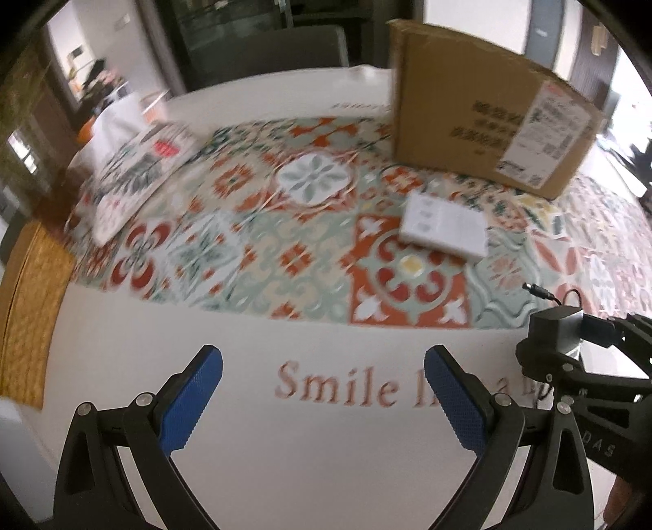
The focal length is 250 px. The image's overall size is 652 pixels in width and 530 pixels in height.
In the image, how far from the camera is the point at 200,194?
256mm

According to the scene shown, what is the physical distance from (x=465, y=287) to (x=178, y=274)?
0.828ft

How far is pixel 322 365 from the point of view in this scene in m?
0.163

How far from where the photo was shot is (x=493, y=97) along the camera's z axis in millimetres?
139

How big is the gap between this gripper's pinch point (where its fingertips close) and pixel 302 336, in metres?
0.046

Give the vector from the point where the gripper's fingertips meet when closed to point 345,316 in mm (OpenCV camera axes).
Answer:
(16, -7, 47)

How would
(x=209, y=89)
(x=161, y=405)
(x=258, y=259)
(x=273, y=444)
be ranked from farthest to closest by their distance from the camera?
1. (x=209, y=89)
2. (x=258, y=259)
3. (x=273, y=444)
4. (x=161, y=405)

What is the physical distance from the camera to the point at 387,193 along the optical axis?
0.229 m

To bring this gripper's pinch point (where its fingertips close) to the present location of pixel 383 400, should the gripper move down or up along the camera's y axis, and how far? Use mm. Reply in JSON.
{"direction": "down", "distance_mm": 47}

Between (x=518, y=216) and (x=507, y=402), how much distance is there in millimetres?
236

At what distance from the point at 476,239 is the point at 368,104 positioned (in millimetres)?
293

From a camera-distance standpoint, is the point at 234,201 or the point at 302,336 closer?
the point at 302,336

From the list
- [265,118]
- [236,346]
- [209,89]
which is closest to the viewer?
[236,346]

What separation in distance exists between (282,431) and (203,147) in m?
0.369

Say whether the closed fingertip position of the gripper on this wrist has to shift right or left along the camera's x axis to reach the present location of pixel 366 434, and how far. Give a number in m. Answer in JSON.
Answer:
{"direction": "right", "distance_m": 0.029}

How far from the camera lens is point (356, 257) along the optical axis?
0.199 meters

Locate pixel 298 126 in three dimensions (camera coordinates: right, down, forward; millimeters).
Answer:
(-34, -210, 303)

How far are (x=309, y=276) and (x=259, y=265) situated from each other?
0.044 meters

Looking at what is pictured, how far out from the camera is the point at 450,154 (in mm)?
215

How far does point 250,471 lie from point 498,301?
230 mm

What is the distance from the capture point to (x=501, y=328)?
0.159 metres

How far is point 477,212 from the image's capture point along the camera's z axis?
0.619ft

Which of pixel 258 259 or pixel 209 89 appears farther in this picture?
pixel 209 89

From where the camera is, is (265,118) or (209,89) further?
(209,89)

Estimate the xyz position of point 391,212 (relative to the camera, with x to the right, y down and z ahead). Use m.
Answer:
(0.062, -0.059, 0.217)

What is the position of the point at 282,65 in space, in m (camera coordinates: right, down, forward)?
(-0.108, -0.558, 0.478)

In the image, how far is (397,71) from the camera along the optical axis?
0.516ft
